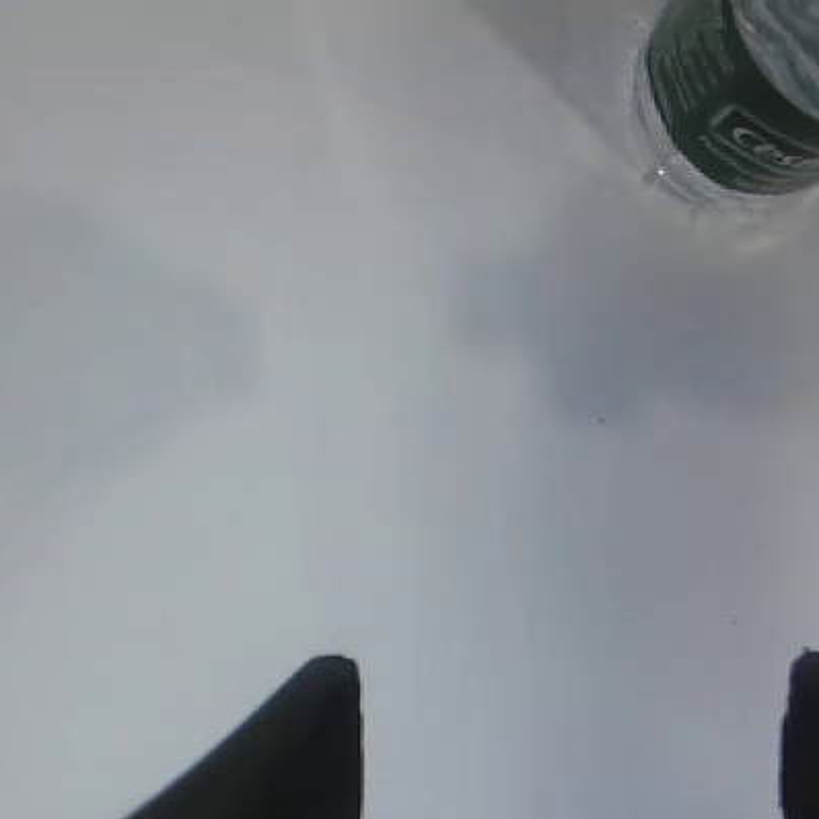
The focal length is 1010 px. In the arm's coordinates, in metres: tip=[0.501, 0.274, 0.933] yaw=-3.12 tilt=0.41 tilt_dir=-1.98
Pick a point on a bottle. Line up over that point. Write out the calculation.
Bottle: pixel (758, 93)
Spot straight below the gripper: (463, 574)
Offset right in the picture: about 0.052 m
Offset up in the picture: about 0.106 m
Picture right, in the arm's axes = (cos(yaw), sin(yaw)) = (cos(-3.12), sin(-3.12)) = (-1.000, -0.022)
Picture up, in the arm's axes = (-sin(yaw), cos(yaw)) = (0.022, -1.000)
Move = offset right * picture right + offset up * picture up = 0.052 * (-1.000, -0.022) + 0.106 * (0.022, -1.000) = (-0.050, -0.107) m
Target = tip + move = (0.501, 0.274) + (-0.050, -0.107) = (0.451, 0.167) m
Length of the move = sqrt((-0.050)^2 + (-0.107)^2) = 0.118 m
Lined up already (within 0.02 m)? 0.118 >= 0.02, so no
